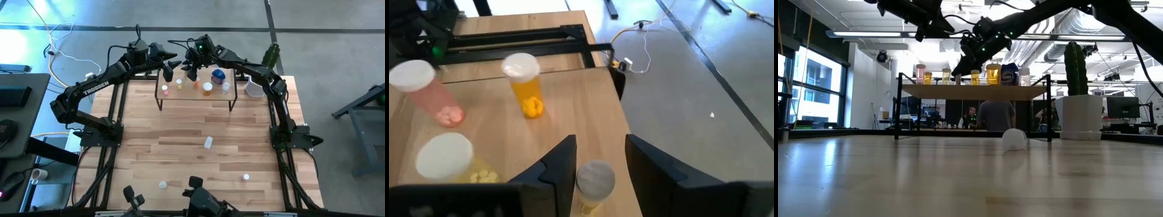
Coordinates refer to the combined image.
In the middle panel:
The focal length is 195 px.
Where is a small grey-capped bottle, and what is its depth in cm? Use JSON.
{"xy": [595, 180], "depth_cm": 9.4}
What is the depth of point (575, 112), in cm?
19.7
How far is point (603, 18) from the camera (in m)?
2.089
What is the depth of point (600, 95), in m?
0.211
